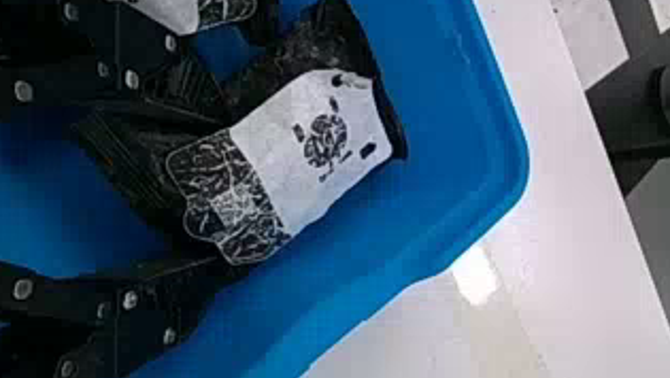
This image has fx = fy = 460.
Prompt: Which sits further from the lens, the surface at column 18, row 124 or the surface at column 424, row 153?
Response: the surface at column 424, row 153

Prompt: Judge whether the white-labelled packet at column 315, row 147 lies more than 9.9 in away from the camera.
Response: no

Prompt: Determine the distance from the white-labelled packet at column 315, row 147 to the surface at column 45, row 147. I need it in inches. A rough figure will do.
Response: 4 in

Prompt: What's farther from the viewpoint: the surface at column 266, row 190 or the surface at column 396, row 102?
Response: the surface at column 396, row 102

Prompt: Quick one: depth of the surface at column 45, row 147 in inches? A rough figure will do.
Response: 7 in

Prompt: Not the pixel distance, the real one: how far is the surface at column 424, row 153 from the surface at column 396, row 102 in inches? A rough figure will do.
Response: 1 in

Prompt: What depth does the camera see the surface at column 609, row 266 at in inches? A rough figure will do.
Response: 14 in

